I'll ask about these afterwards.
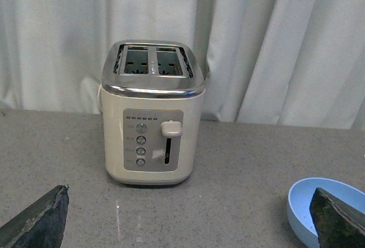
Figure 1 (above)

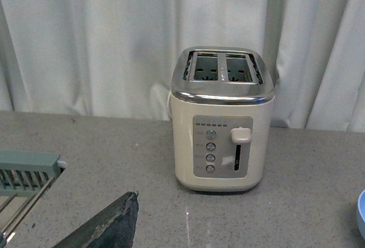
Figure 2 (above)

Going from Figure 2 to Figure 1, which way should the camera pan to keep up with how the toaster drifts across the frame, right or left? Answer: Left
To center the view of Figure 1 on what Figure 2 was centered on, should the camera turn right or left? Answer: Left
